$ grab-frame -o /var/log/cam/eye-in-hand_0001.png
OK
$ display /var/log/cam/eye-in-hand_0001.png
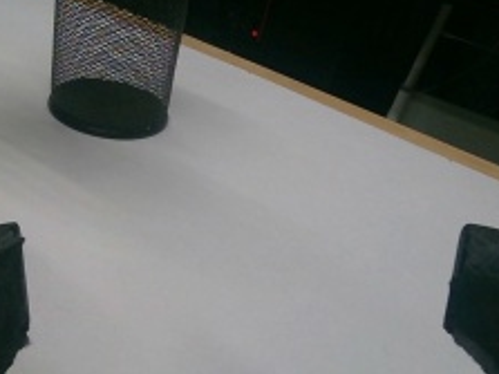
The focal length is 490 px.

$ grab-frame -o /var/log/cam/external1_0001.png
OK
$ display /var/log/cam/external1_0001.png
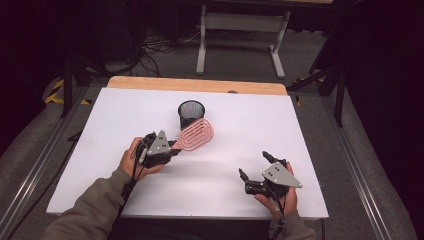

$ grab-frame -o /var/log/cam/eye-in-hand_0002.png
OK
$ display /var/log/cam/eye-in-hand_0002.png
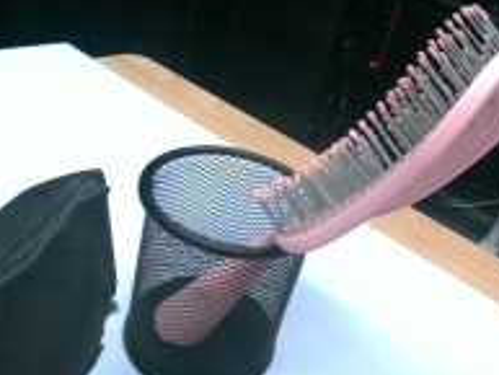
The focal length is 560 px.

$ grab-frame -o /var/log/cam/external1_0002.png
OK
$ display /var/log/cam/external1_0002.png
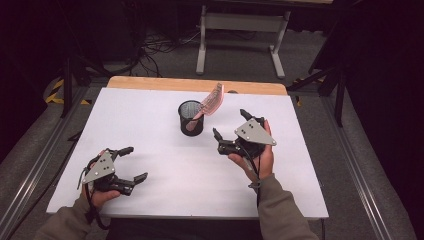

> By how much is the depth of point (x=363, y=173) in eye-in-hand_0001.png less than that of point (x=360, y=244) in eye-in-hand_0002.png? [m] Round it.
0.07 metres
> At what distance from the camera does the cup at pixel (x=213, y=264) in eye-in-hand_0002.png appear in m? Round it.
about 0.25 metres
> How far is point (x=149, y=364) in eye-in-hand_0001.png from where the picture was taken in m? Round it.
about 0.18 metres
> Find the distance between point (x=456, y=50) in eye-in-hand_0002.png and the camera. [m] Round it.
about 0.18 metres
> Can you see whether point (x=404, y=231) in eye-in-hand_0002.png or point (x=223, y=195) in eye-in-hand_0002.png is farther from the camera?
point (x=404, y=231) in eye-in-hand_0002.png
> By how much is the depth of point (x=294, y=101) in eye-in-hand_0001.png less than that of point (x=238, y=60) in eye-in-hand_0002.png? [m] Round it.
1.29 metres
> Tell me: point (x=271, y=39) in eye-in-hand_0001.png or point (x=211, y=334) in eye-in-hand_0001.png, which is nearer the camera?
point (x=211, y=334) in eye-in-hand_0001.png
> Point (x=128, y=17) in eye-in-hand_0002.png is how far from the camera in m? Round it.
about 1.53 metres
